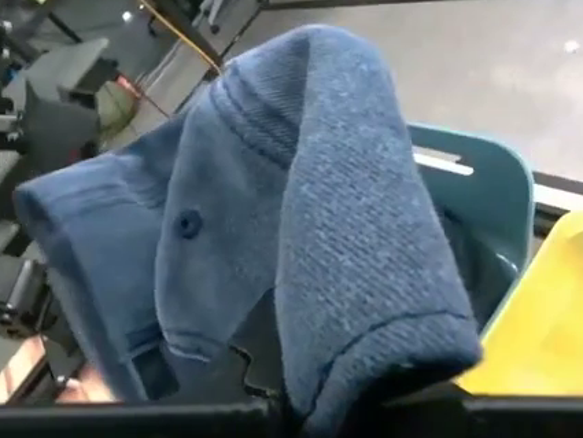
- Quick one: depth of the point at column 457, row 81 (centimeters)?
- ~171.2 cm.
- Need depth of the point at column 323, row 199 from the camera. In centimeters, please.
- ~7.1 cm.
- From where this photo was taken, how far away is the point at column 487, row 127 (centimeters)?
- ~152.7 cm.
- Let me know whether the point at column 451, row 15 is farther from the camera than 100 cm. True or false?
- True.
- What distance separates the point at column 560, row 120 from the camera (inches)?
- ~55.1 in.
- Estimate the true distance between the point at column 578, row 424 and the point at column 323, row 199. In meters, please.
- ~0.043 m.
